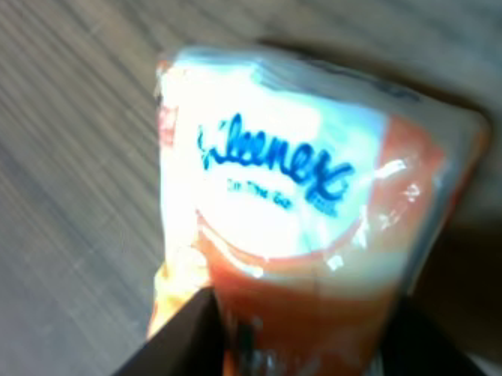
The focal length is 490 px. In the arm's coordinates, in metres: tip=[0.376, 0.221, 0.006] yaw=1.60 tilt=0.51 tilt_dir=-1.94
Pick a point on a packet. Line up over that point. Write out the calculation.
Packet: pixel (319, 160)
Going straight down, the gripper lands at: (305, 315)
Gap right in the image ≈ 0.007 m
Gap up in the image ≈ 0.035 m
Image right, in the arm's axes = (cos(yaw), sin(yaw)) = (cos(1.60), sin(1.60)) = (-0.029, 1.000)
Image up, in the arm's axes = (-sin(yaw), cos(yaw)) = (-1.000, -0.029)
Move = gap right × image right + gap up × image up = 0.007 × (-0.029, 1.000) + 0.035 × (-1.000, -0.029) = (-0.035, 0.006) m
Target = tip + move = (0.376, 0.221) + (-0.035, 0.006) = (0.341, 0.227) m
Length of the move = √((-0.035)² + 0.006²) = 0.036 m
Already lined up (within 0.02 m)? 0.036 ≥ 0.02, so no
